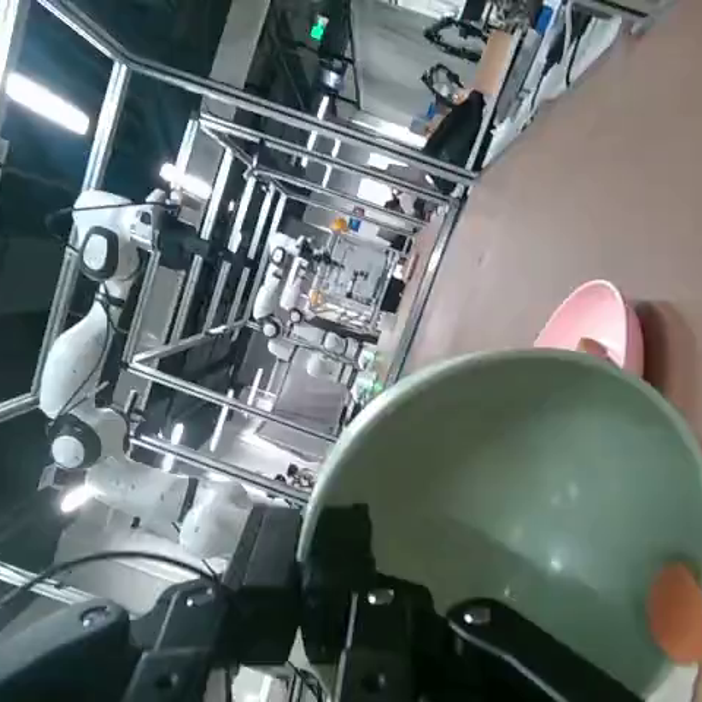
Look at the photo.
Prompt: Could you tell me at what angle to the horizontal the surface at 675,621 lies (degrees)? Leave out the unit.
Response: 23

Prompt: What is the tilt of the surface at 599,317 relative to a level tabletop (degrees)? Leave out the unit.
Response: 26

